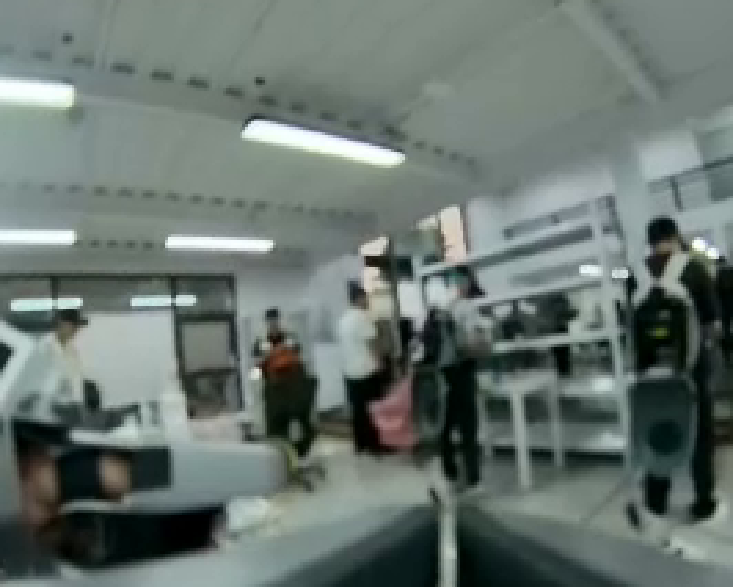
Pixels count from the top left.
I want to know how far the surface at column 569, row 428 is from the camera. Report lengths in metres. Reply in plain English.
The surface at column 569, row 428 sits about 3.19 metres away.
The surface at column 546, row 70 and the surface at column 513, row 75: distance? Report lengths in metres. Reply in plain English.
Around 0.24 metres, point to point.
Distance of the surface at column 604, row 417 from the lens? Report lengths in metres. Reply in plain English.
3.24 metres, roughly.
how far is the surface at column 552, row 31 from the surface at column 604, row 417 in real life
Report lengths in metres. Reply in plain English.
Around 3.18 metres, point to point.
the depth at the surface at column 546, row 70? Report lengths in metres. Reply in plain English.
Somewhere near 2.56 metres.
